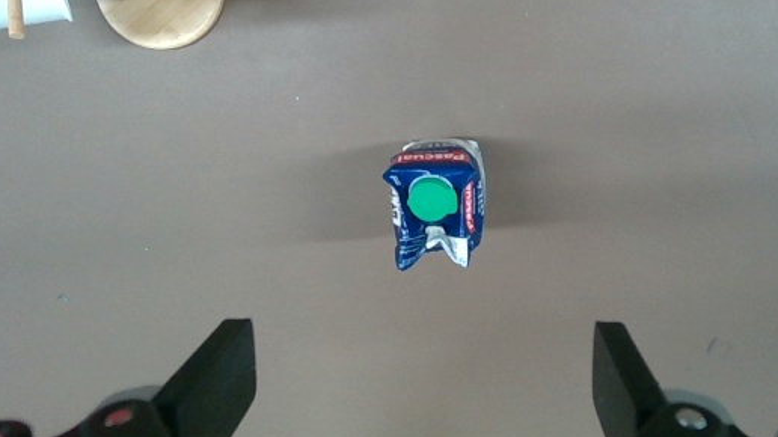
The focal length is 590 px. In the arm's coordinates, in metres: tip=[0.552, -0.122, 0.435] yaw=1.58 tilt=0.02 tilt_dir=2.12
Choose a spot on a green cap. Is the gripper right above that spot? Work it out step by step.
Green cap: at (433, 198)
Where the gripper would land: (441, 197)
Error right in the image ≈ -0.005 m
Error up in the image ≈ -0.001 m
Image right, in the arm's axes = (cos(yaw), sin(yaw)) = (cos(1.58), sin(1.58)) = (-0.009, 1.000)
Image up, in the arm's axes = (-sin(yaw), cos(yaw)) = (-1.000, -0.009)
Move = error right * image right + error up * image up = -0.005 * (-0.009, 1.000) + (-0.001) * (-1.000, -0.009) = (0.001, -0.005) m
New position = tip + move = (0.552, -0.122) + (0.001, -0.005) = (0.553, -0.127) m
Distance to move = sqrt(0.001^2 + (-0.005)^2) = 0.005 m
Lined up (within 0.02 m)? 0.005 < 0.02, so yes
